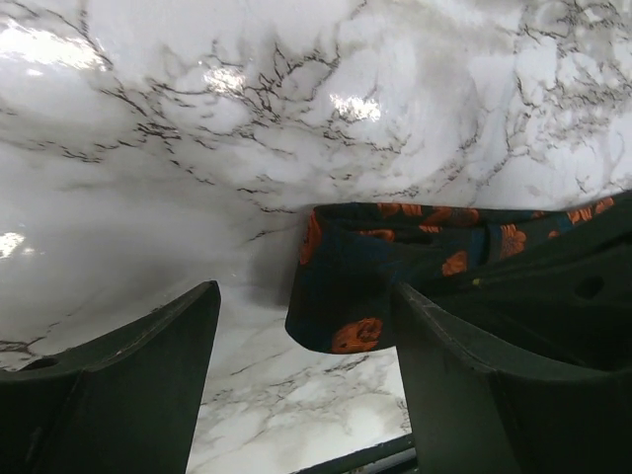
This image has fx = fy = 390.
* **point x=296, y=141 camera depth:** 16.8 cm
* **point x=183, y=111 camera range:** 14.2 cm
* **nearer item, point x=71, y=367 vs point x=173, y=51:** point x=71, y=367
* **distance from point x=183, y=111 to point x=71, y=367:** 10.0 cm
* **point x=561, y=146 to point x=596, y=128 dist:** 4.5 cm
